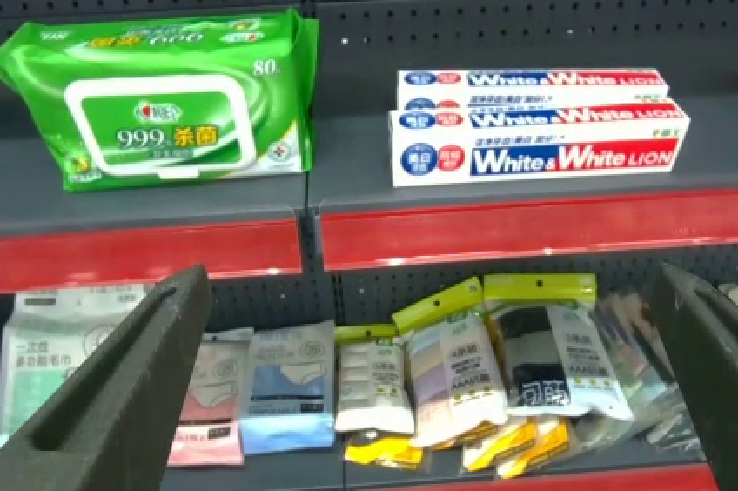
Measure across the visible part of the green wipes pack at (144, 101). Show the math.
Actual size ≈ 18.1 cm
Endpoints: (29, 108), (310, 93)
Apparent size = sqrt((310 - 29)^2 + (108 - 93)^2) = 281 px
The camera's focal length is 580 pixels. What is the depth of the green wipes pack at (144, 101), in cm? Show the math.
Distance from the camera = focal length * actual size / apparent size = 580 * 18.1 / 281 = 37.4 cm
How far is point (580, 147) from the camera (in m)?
0.391
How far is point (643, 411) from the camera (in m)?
0.672
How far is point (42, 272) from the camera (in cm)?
39.6
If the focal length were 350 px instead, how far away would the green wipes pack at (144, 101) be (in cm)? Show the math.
Distance from the camera = focal length * actual size / apparent size = 350 * 18.1 / 281 = 22.5 cm
